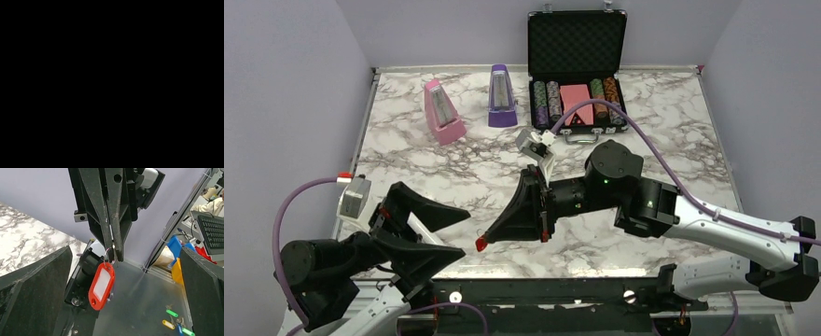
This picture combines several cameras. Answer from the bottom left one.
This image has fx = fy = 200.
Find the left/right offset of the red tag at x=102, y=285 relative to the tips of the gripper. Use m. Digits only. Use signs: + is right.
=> -0.022
